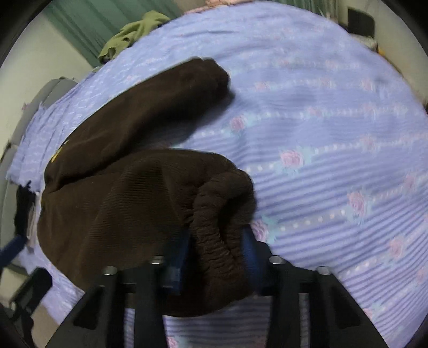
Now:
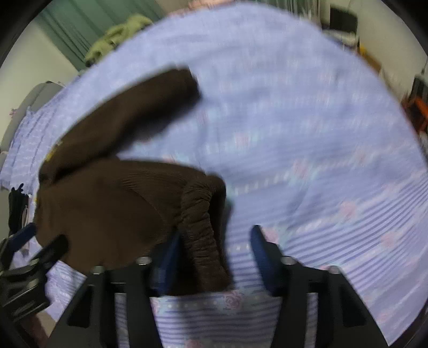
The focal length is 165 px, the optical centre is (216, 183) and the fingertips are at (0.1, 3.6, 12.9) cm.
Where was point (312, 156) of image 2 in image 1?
[368, 187]
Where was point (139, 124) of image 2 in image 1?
[156, 128]
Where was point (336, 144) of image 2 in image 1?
[390, 173]
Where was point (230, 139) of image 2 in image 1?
[275, 156]
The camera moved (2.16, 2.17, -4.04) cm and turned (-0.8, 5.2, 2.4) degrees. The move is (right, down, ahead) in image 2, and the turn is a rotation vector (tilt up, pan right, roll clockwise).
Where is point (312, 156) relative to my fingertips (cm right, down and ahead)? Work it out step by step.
Match in image 1: (368, 187)
Lens distortion: too large to triangulate
Depth by eye: about 14.7 cm
Right of the camera: about 9.7 cm
Down from the camera: about -2.8 cm
From the fingertips = (right, down, depth) - fingertips = (9.7, -2.8, 14.7) - (0.1, 3.6, 12.9) = (9.6, -6.4, 1.8) cm
If I closed now, would that point be between the fingertips? no
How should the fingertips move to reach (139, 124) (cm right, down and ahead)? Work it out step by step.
Match in image 1: (156, 128)
Lens distortion: too large to triangulate
Depth by eye: about 19.3 cm
Right of the camera: about -10.3 cm
Down from the camera: about -7.9 cm
From the fingertips = (right, down, depth) - fingertips = (-10.3, -7.9, 19.3) - (0.1, 3.6, 12.9) = (-10.4, -11.5, 6.4) cm
If I closed now, would that point be between the fingertips? no
